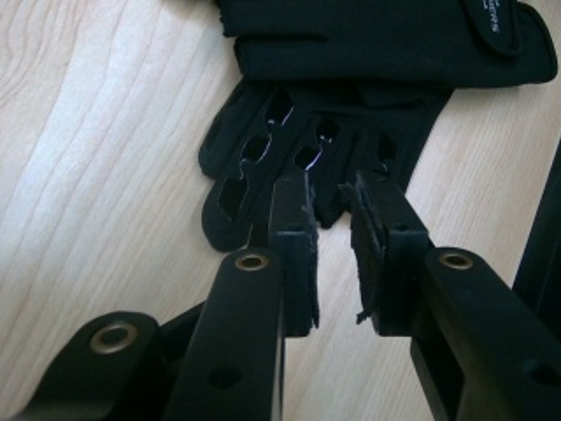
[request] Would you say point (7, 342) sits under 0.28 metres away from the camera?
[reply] yes
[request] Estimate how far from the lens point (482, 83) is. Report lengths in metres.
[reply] About 0.191 metres.
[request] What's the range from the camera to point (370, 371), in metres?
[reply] Around 0.179 metres.
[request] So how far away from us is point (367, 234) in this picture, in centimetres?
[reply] About 9.4 centimetres from the camera.
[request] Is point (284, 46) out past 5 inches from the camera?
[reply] yes
